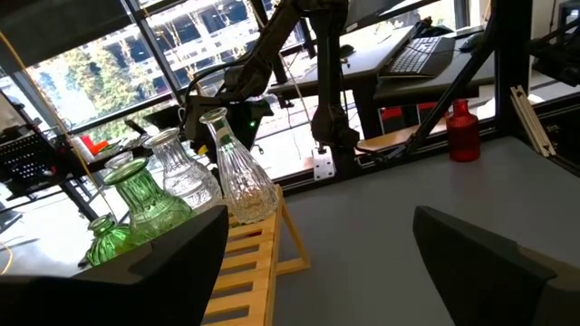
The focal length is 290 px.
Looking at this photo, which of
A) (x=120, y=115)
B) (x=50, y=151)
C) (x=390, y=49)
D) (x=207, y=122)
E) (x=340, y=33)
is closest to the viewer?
(x=207, y=122)

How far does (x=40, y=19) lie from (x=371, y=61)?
3821mm

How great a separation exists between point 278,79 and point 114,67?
3021 mm

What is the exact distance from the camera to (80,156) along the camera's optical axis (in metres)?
1.97

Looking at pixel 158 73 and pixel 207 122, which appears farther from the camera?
pixel 158 73

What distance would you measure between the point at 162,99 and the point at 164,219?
141.88 inches

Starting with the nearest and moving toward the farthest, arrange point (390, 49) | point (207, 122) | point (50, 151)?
point (207, 122) → point (390, 49) → point (50, 151)

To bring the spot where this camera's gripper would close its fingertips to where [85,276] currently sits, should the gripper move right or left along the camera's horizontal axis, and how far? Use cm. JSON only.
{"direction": "left", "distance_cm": 5.1}

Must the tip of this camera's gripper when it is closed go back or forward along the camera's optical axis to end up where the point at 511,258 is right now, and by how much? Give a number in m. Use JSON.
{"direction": "back", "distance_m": 0.043}

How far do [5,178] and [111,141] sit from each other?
0.69 metres

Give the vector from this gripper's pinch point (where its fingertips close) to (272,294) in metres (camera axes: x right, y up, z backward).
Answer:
(-0.030, -0.105, -0.173)

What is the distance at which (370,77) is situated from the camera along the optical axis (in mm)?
956

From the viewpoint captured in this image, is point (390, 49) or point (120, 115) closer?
point (390, 49)

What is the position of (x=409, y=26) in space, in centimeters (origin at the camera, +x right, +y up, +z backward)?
(53.1, 63.7, -132.8)

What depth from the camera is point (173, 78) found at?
3.43m

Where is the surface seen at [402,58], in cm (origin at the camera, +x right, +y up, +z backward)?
(40.1, 39.3, -106.4)

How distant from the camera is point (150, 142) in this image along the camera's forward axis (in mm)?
367

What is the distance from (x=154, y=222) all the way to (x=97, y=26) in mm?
3816

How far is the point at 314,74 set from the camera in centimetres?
111.4

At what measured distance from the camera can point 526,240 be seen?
1.369ft

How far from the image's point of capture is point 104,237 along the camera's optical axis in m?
0.34

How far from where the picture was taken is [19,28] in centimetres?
313.8

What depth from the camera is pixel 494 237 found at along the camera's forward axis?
7.8 centimetres

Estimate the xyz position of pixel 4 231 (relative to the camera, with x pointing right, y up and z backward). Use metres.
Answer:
(-3.411, -0.773, -3.447)

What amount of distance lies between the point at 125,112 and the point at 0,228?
6.654 ft

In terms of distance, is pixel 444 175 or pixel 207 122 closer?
pixel 207 122

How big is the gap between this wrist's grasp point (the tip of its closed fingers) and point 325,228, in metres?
0.48
